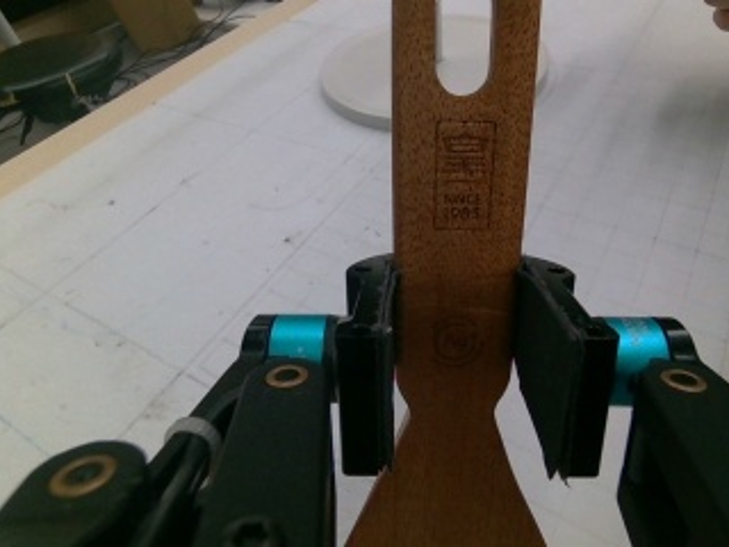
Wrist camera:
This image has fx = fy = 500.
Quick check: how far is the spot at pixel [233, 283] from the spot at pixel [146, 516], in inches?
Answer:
About 10.5 inches.
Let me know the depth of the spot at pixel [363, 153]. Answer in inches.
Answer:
About 15.2 inches.
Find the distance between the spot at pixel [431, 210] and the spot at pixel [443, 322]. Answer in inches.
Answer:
About 0.9 inches.
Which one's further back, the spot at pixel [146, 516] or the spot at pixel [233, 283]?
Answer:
The spot at pixel [233, 283].
